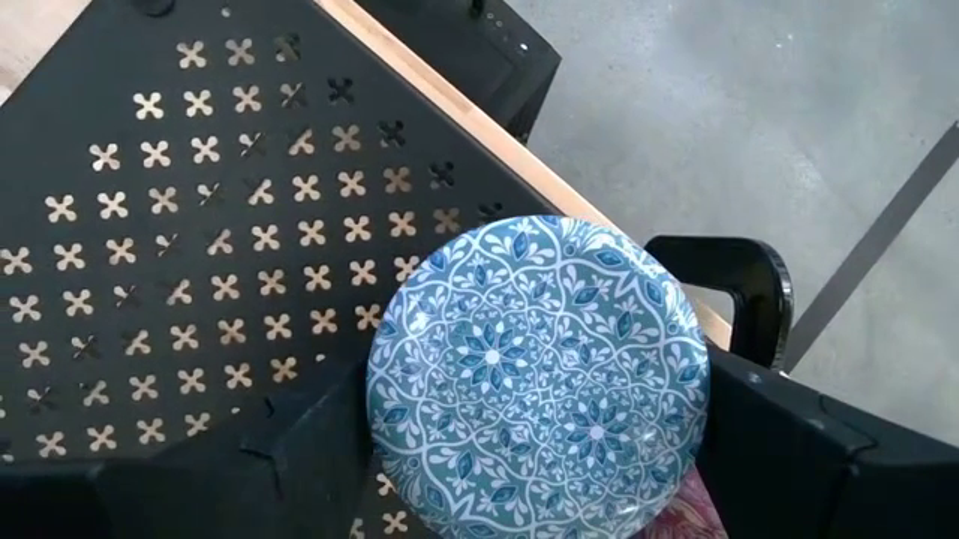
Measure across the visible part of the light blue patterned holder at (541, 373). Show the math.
Real size ≈ 6.1 cm
Edges: (367, 377), (709, 377)
Size in the image = 709 - 367 = 342 px
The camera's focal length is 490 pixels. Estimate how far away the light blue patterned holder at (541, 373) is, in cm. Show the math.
Distance = focal length · real size / size in the image = 490 · 6.1 / 342 = 8.7 cm
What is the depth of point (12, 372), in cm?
11.7
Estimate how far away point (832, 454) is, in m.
0.061
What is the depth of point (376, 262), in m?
0.124
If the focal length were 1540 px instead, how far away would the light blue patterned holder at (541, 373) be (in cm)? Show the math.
Distance = focal length · real size / size in the image = 1540 · 6.1 / 342 = 27.5 cm
